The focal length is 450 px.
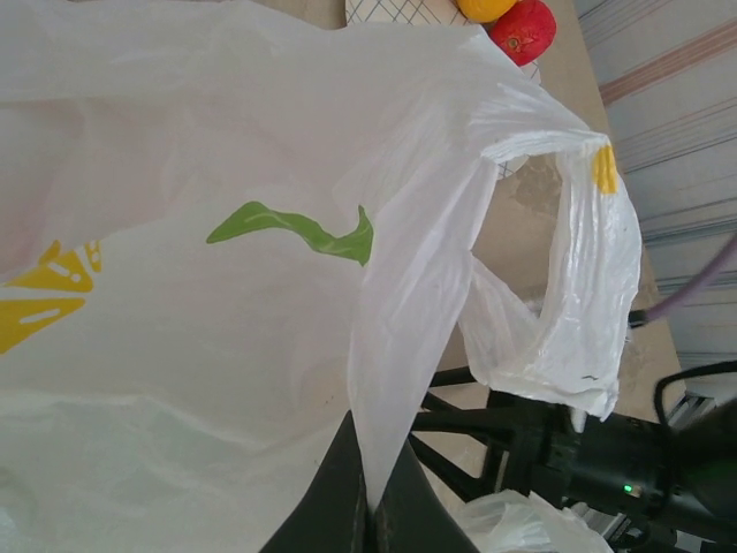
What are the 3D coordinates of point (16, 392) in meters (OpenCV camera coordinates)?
(-0.175, 0.060, 0.223)

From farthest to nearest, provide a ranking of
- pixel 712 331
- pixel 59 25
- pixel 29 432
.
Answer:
1. pixel 712 331
2. pixel 59 25
3. pixel 29 432

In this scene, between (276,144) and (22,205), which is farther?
(276,144)

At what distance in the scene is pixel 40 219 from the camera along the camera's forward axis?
23.7 centimetres

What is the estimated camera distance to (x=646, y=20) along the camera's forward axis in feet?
1.927

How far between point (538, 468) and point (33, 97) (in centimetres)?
33.6

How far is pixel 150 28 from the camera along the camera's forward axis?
26.9cm

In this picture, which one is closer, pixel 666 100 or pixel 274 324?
pixel 274 324

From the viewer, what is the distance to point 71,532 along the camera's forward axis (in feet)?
0.743

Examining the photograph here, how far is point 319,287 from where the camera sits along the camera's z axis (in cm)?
30.5

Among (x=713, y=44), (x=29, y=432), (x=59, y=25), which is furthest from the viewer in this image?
(x=713, y=44)

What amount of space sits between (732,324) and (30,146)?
78.9cm

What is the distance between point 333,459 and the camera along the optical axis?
0.238ft

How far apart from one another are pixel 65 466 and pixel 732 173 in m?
0.741

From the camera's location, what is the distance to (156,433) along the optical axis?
26.0cm

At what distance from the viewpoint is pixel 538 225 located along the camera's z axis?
0.482m

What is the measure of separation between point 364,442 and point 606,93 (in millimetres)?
735

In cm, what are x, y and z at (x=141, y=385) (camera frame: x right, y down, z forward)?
(-12.8, 6.4, 25.7)

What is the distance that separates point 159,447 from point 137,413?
0.025 metres

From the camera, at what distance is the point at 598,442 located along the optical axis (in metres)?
0.245

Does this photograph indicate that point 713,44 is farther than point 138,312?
Yes

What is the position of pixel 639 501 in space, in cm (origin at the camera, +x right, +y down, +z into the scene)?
(15.0, 12.4, 24.2)
